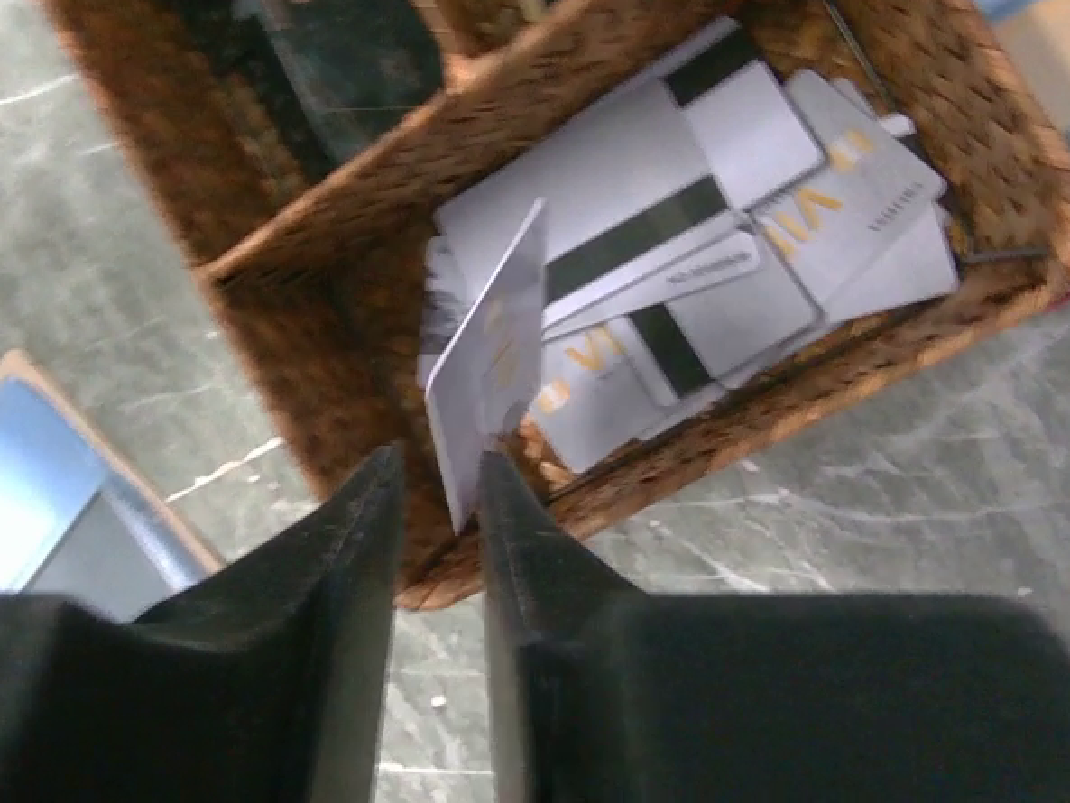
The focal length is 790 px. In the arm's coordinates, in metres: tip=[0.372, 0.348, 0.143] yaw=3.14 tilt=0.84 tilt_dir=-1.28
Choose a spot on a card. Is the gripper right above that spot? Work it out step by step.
Card: at (834, 221)
Spot straight below the gripper: (561, 395)
Gap right in the picture: about 0.082 m
Gap up in the picture: about 0.056 m
Picture right, in the arm's axes = (cos(yaw), sin(yaw)) = (cos(3.14), sin(3.14)) = (-1.000, 0.002)
Picture up, in the arm's axes = (-sin(yaw), cos(yaw)) = (-0.002, -1.000)
Move = gap right * picture right + gap up * picture up = 0.082 * (-1.000, 0.002) + 0.056 * (-0.002, -1.000) = (-0.082, -0.056) m
Goal = tip + move = (0.372, 0.348) + (-0.082, -0.056) = (0.290, 0.292) m
Length of the move = sqrt((-0.082)^2 + (-0.056)^2) = 0.099 m
Lined up (within 0.02 m)? 0.099 >= 0.02, so no
